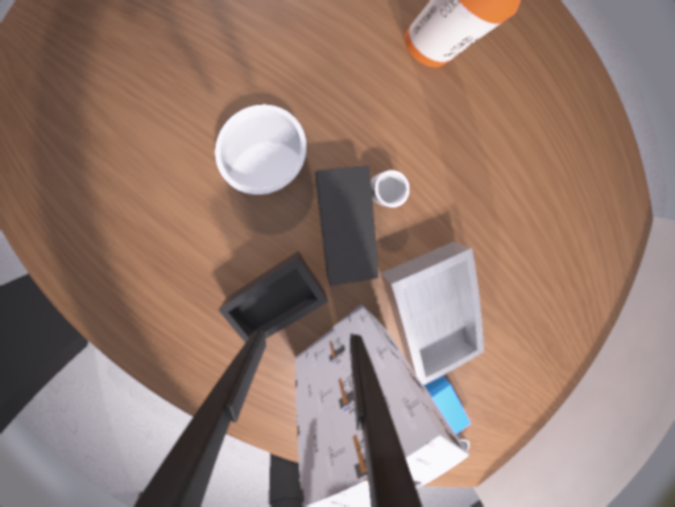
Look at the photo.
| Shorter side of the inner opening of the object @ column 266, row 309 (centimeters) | 3.5 cm |
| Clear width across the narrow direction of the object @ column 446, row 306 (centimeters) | 7.2 cm |
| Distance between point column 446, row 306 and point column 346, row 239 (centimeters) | 14.5 cm |
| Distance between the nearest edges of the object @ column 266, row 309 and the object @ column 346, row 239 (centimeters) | 0.9 cm |
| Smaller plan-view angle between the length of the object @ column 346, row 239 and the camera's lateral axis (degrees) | 84 degrees |
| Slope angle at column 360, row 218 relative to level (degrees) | 0 degrees |
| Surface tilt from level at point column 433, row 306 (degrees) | 0 degrees |
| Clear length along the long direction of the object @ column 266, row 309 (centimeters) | 7.5 cm |
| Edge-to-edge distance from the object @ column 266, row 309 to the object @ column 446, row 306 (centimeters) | 5.8 cm |
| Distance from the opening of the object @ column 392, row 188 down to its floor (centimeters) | 2.2 cm |
